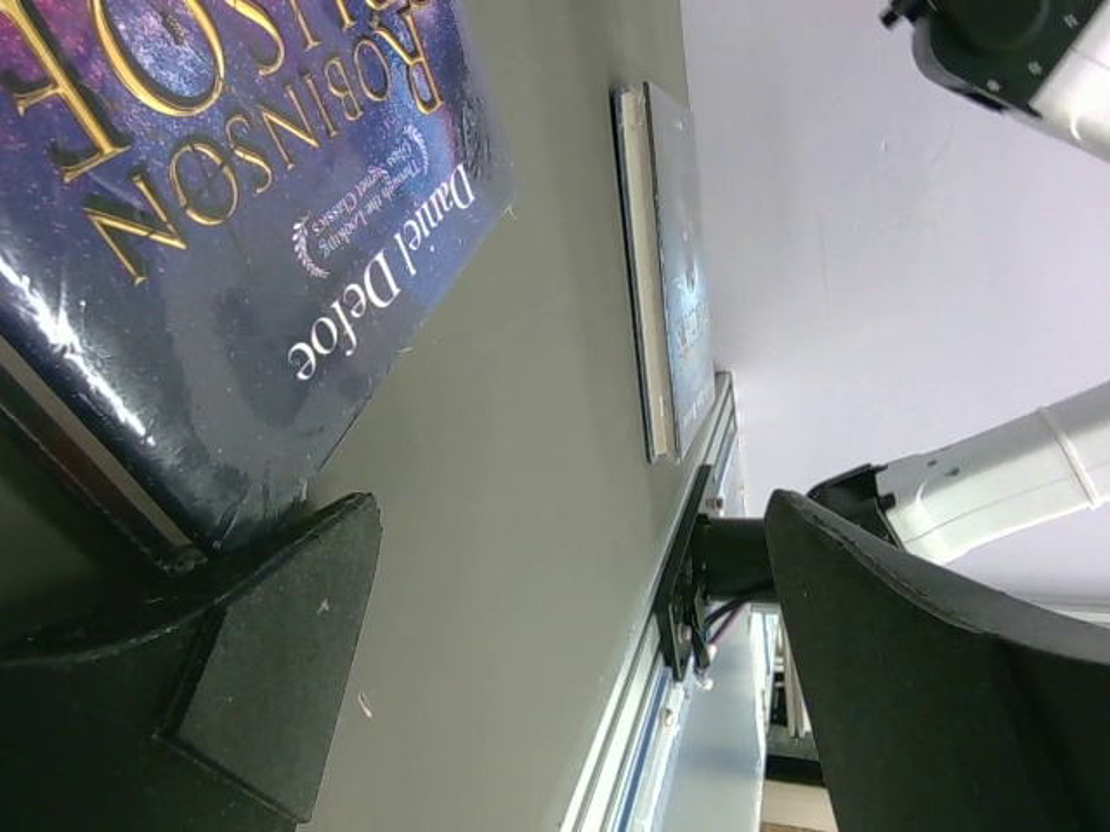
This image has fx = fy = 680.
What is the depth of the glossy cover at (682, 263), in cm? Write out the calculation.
Actual size ~ 22.3 cm
Opposite edges: (668, 96), (697, 434)
Apparent size = sqrt((697 - 668)**2 + (434 - 96)**2) = 339 px
Distance = focal length * actual size / apparent size = 680 * 22.3 / 339 = 44.7 cm
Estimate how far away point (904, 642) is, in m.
0.09
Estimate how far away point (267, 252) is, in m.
0.12
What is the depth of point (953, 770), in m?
0.07
